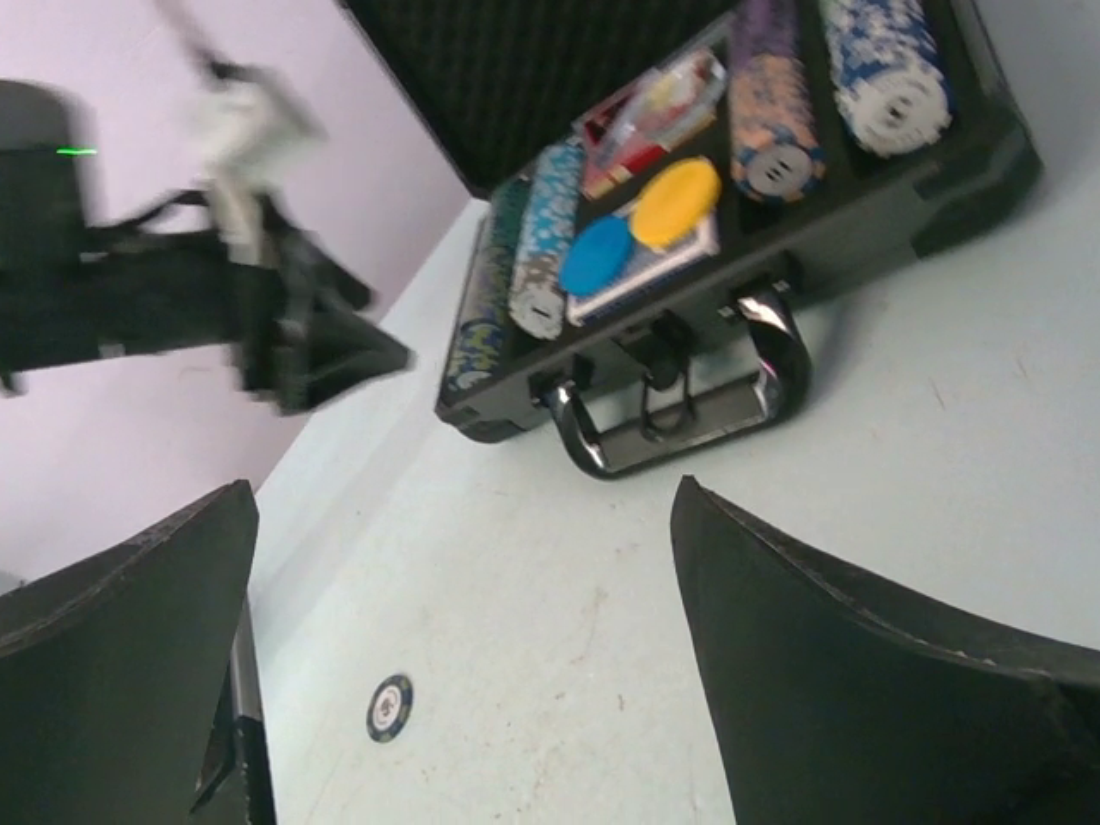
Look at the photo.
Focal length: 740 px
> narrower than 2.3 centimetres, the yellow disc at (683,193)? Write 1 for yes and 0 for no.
0
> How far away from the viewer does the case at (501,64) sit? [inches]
That's 21 inches.
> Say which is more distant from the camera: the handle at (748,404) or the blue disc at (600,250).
the blue disc
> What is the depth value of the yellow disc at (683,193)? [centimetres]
37 centimetres from the camera.
